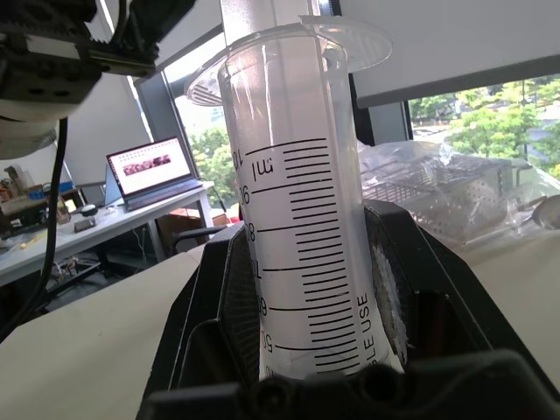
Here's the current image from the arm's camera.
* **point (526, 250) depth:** 37.7 cm
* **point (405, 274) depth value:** 6.4 cm
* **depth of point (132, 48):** 15.6 cm
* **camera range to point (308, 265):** 8.1 cm
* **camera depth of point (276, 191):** 8.1 cm
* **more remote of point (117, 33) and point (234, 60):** point (117, 33)
